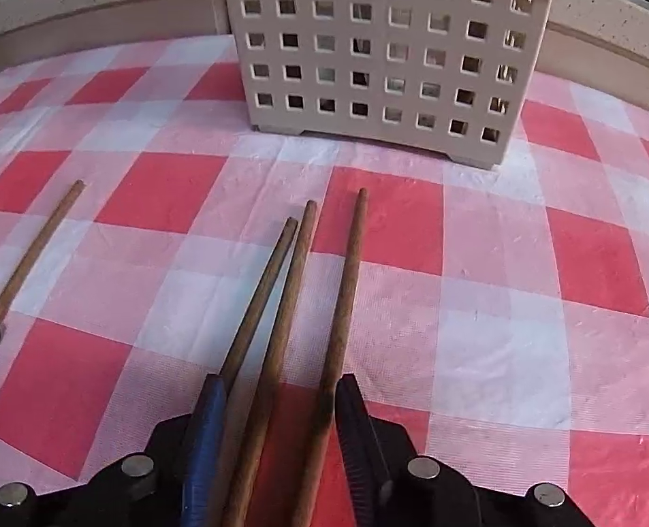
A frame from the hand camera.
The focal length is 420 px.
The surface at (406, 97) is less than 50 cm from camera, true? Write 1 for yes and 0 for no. 1
